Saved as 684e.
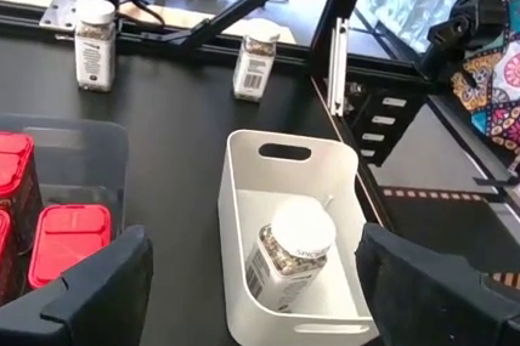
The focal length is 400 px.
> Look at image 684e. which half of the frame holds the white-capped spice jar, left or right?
left
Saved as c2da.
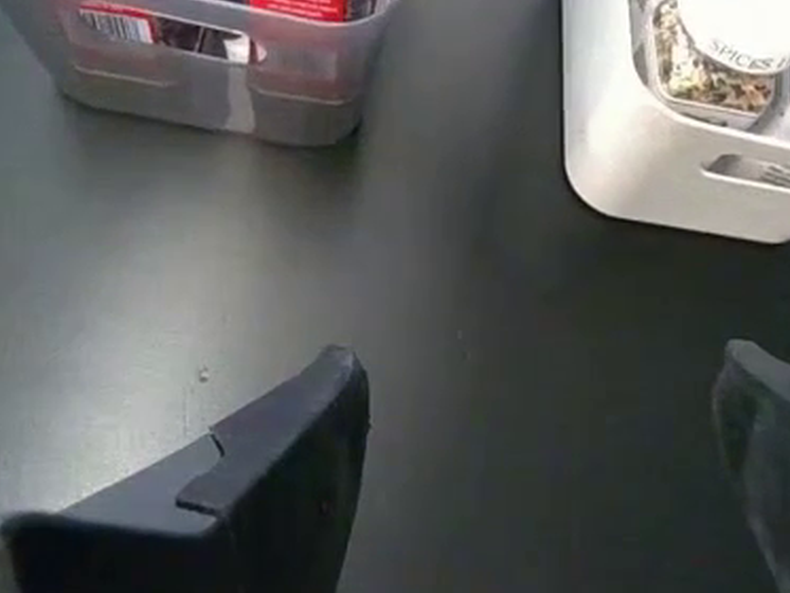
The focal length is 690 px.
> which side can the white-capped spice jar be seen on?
right
